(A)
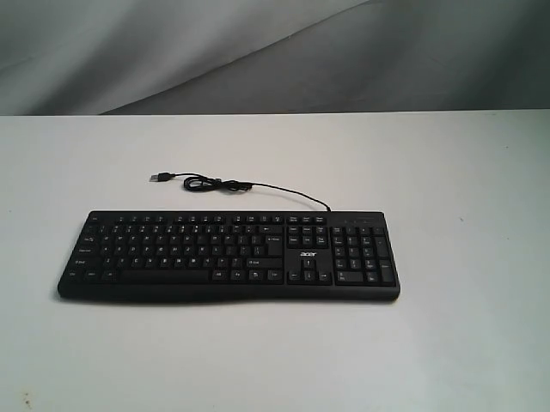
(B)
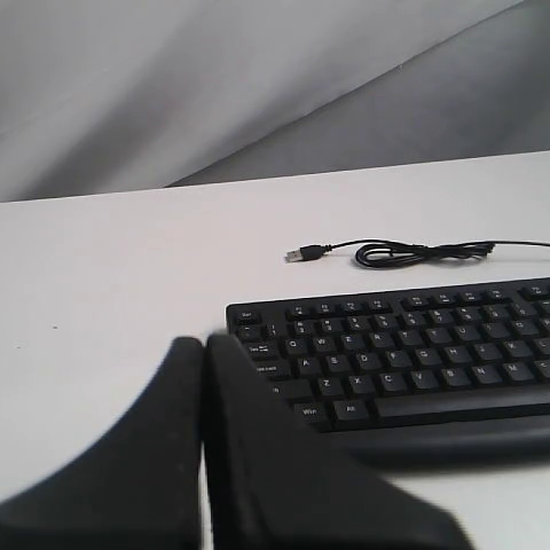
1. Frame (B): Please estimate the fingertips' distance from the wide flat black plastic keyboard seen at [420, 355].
0.288m
